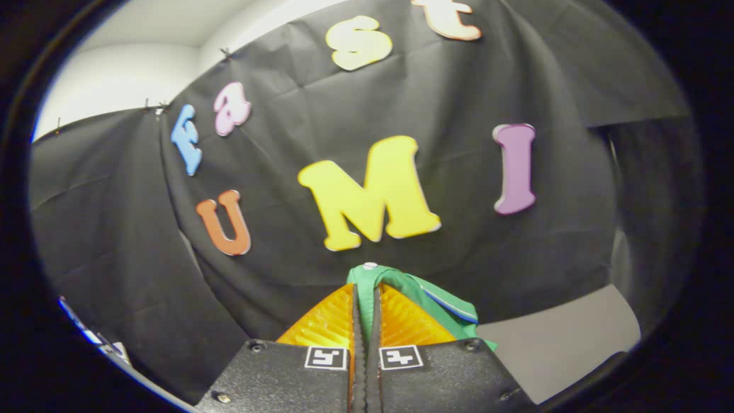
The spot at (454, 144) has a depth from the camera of 549 mm.
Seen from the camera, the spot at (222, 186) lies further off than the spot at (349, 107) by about 190 mm.
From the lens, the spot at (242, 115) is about 668 mm away.
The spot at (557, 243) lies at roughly 518 mm from the camera.
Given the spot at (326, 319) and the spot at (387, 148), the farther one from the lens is the spot at (387, 148).
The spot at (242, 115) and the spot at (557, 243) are 1177 mm apart.
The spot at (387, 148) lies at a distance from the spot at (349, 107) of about 175 mm.
